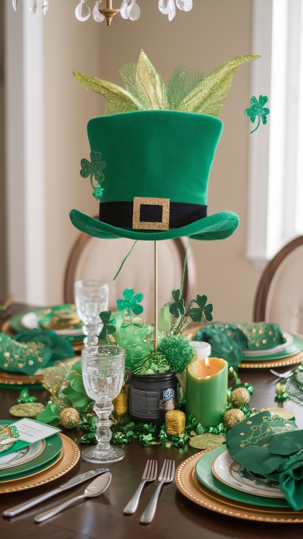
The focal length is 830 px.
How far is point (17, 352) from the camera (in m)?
1.683
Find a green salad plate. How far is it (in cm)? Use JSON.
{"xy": [229, 490], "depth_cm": 115.7}
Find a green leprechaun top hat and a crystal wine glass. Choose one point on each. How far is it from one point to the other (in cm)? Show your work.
Green leprechaun top hat: pixel (155, 155), depth ≈ 142.2 cm
Crystal wine glass: pixel (103, 395), depth ≈ 131.2 cm
Offset in the image plane ≈ 40.1 cm
Depth offset = 142.2 − 131.2 = 11.0 cm
Distance = √(offset in the image plane² + depth offset²) = √(40.1² + 11.0²) = 41.6 cm
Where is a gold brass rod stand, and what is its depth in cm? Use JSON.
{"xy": [155, 295], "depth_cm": 149.1}
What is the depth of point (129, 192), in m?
1.442
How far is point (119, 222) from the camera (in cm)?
145.1
